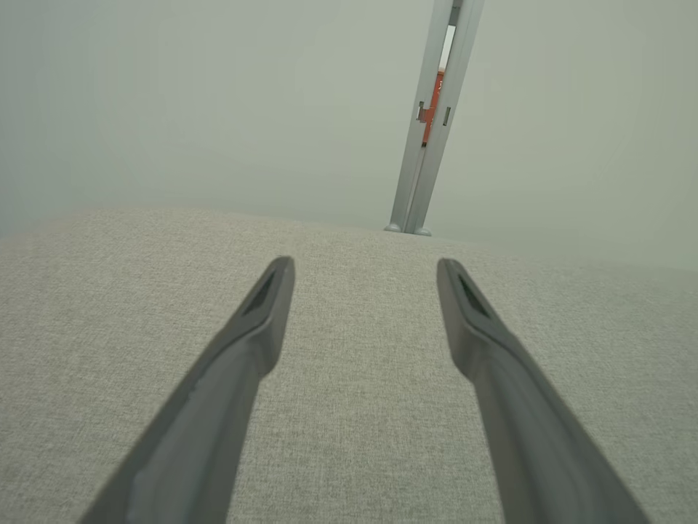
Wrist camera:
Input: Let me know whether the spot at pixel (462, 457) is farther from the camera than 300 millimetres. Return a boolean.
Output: false
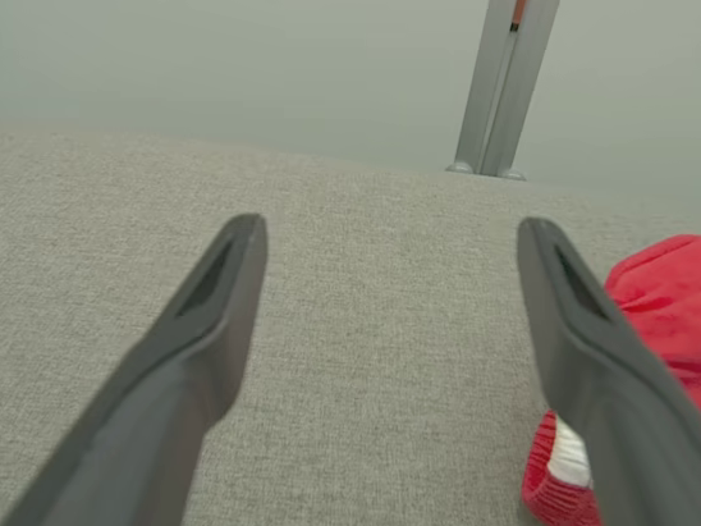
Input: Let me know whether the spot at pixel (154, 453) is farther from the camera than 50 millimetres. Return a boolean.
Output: true
